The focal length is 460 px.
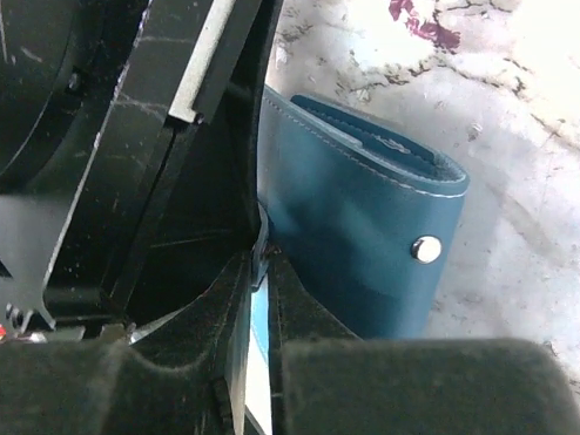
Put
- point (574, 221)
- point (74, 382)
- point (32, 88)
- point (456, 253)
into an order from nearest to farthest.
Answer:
1. point (74, 382)
2. point (32, 88)
3. point (574, 221)
4. point (456, 253)

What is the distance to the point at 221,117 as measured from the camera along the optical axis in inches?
4.55

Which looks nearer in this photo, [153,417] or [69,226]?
[153,417]

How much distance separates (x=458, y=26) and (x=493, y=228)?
4.8cm

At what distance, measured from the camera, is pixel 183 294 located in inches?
5.22

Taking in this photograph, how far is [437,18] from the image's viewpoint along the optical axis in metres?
0.106

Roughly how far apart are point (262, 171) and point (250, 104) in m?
0.036

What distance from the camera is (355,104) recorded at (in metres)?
0.131

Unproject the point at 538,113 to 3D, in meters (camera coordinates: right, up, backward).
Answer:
(0.052, 0.022, -0.096)

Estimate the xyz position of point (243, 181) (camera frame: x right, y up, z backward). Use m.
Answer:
(-0.013, 0.011, -0.132)

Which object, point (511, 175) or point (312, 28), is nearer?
point (511, 175)

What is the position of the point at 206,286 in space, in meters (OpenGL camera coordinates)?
(-0.026, -0.021, -0.141)

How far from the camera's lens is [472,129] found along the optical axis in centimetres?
10.8

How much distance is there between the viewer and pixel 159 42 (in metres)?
0.069

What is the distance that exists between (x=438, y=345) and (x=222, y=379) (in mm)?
57

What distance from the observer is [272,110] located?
0.136m

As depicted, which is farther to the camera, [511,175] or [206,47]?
[511,175]

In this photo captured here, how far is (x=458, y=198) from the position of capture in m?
0.102

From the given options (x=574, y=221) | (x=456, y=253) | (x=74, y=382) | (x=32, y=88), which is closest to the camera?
(x=74, y=382)

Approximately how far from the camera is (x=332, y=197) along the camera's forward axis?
121 mm

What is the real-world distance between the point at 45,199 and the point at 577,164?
0.103 meters

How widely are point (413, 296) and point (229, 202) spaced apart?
5.6cm

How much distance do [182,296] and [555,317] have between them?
0.096m
